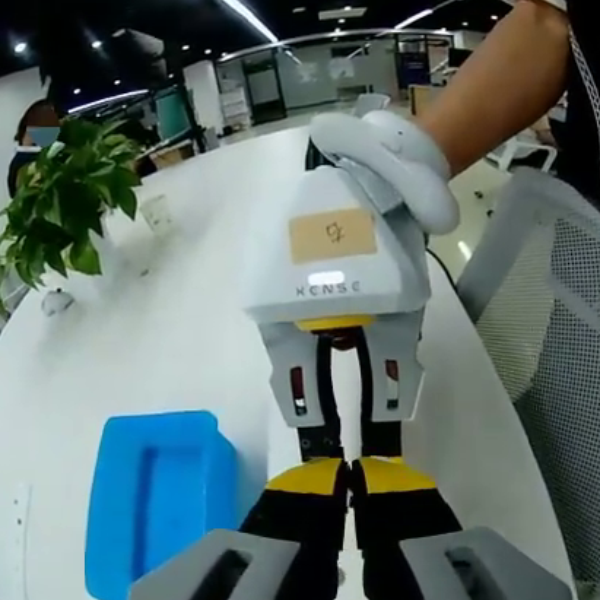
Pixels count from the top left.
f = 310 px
If the blue container near x=164, y=482 were pushed sideways toward the image's nearest edge, would it go right or left?
Answer:
left
Should a person facing the camera turn right to look at the blue container near x=164, y=482?
Answer:
yes
